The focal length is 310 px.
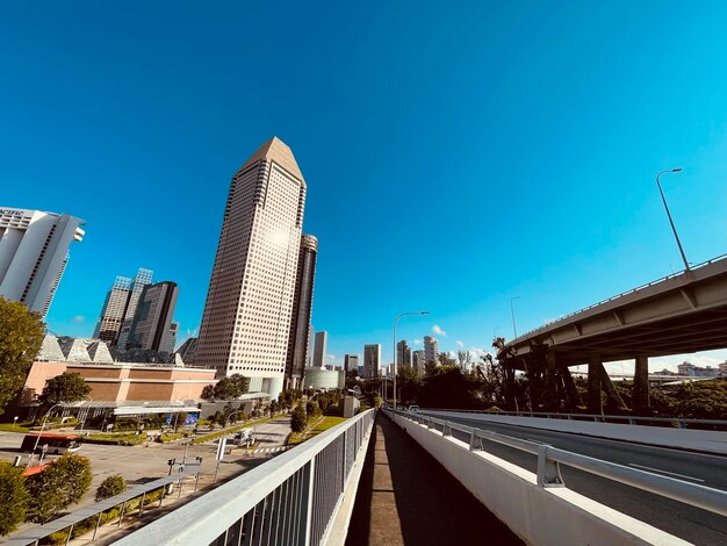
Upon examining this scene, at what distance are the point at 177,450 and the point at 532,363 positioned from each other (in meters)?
51.2

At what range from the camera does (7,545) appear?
14.2m

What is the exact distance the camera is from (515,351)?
5016cm

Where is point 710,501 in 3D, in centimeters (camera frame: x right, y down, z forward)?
(211, 139, 186)

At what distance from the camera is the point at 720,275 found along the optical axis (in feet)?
57.8

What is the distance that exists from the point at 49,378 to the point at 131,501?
5157cm

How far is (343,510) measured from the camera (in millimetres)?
4680

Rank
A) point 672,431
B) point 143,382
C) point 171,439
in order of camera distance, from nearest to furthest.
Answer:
point 672,431
point 171,439
point 143,382

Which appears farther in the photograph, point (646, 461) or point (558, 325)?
point (558, 325)

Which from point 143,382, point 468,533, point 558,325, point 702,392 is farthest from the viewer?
point 143,382

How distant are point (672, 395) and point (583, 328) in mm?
36702

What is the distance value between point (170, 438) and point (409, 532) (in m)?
62.3

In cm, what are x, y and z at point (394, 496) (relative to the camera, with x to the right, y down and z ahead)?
(61, 445, 610)

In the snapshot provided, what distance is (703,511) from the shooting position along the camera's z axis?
15.3 feet

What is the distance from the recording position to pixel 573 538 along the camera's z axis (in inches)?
118

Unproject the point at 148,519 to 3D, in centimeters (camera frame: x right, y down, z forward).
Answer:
(-1622, 1859, 2305)

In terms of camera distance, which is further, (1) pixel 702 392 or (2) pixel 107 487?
(1) pixel 702 392

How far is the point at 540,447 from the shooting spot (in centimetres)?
384

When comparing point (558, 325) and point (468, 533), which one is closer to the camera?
point (468, 533)

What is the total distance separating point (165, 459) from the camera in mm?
38812

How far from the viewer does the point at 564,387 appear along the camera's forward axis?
47.5 meters

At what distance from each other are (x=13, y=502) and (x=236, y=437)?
36695mm

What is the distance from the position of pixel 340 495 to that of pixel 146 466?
140 feet
